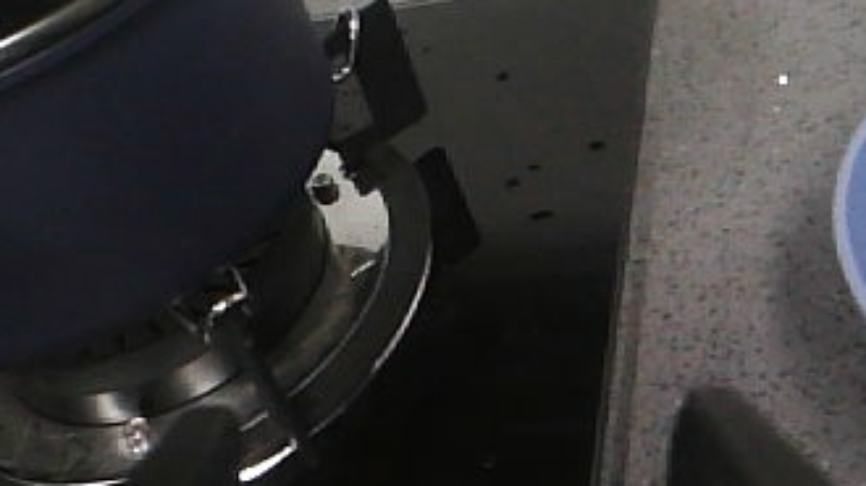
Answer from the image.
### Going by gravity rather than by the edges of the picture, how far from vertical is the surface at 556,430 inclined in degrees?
90

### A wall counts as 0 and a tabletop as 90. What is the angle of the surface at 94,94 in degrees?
3

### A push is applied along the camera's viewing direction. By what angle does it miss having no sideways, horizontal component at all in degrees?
51

